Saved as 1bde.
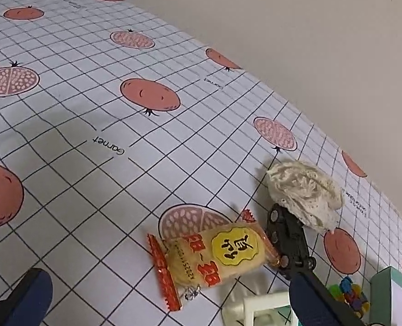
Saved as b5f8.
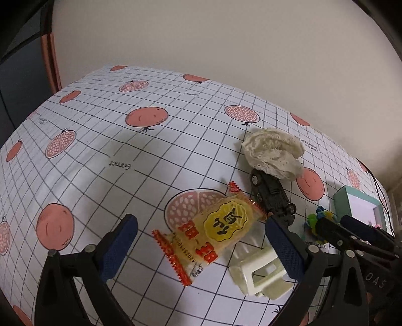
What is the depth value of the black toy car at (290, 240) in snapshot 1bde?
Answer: The distance between the camera and the black toy car at (290, 240) in snapshot 1bde comes out to 22.7 cm.
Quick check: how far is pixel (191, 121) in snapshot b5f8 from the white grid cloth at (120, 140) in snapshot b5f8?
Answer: The real-world distance between pixel (191, 121) in snapshot b5f8 and the white grid cloth at (120, 140) in snapshot b5f8 is approximately 11.3 cm.
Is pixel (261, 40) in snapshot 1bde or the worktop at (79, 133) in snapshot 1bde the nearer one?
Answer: From the camera's viewpoint, the closer of pixel (261, 40) in snapshot 1bde and the worktop at (79, 133) in snapshot 1bde is the worktop at (79, 133) in snapshot 1bde.
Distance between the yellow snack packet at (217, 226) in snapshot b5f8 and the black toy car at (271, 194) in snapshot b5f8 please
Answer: As the crow flies, the yellow snack packet at (217, 226) in snapshot b5f8 to the black toy car at (271, 194) in snapshot b5f8 is 7.0 cm.
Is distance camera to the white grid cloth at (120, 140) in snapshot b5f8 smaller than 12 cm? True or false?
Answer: False
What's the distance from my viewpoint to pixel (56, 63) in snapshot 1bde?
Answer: The camera sees pixel (56, 63) in snapshot 1bde at a depth of 29.2 cm.
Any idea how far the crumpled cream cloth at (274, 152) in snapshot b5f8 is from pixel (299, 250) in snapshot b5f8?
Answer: Straight-line distance, the crumpled cream cloth at (274, 152) in snapshot b5f8 to pixel (299, 250) in snapshot b5f8: 12.2 cm.
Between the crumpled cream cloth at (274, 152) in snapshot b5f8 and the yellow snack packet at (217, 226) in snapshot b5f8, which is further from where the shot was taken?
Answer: Comparing the yellow snack packet at (217, 226) in snapshot b5f8 with the crumpled cream cloth at (274, 152) in snapshot b5f8, the object at greater depth is the crumpled cream cloth.
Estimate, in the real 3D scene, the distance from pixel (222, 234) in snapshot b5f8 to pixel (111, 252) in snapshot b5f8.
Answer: Going straight from pixel (222, 234) in snapshot b5f8 to pixel (111, 252) in snapshot b5f8 covers 8.6 cm.
